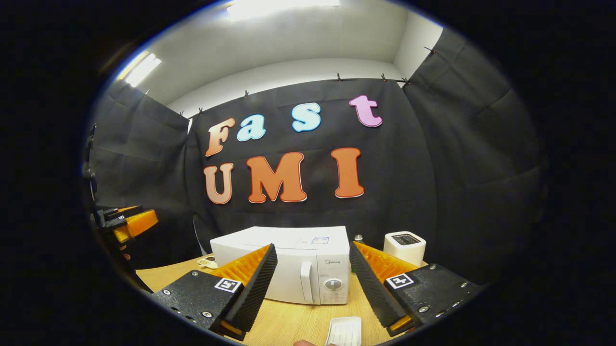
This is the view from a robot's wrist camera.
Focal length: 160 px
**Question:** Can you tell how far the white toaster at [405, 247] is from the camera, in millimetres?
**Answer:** 403 millimetres.

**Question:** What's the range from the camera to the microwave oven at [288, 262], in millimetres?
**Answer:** That's 331 millimetres.

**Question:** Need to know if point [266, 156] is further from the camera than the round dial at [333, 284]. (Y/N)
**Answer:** Y

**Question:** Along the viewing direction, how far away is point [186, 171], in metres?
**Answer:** Roughly 0.850 metres.

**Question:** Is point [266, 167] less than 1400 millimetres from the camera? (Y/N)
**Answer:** Y

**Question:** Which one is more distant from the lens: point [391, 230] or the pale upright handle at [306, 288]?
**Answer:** The farther one is point [391, 230].

